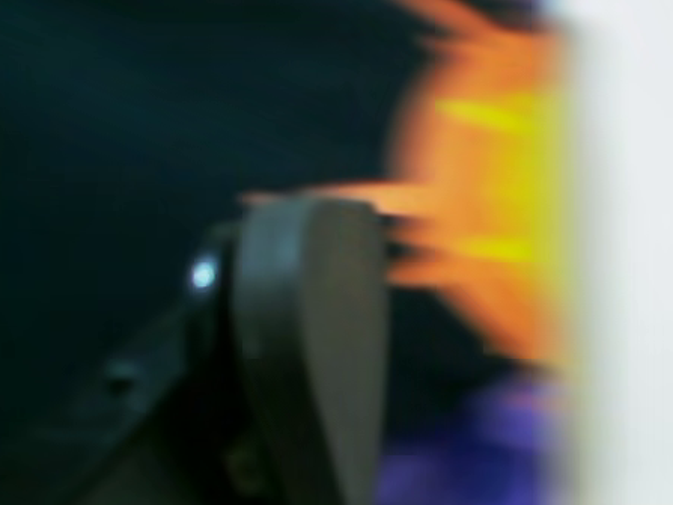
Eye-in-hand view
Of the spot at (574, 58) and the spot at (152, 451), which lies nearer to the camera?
the spot at (152, 451)

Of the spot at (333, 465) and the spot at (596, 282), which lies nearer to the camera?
the spot at (333, 465)

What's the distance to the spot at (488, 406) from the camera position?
7.3 inches

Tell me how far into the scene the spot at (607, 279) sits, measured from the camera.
7.6 inches

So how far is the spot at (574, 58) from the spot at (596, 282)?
2.7 inches

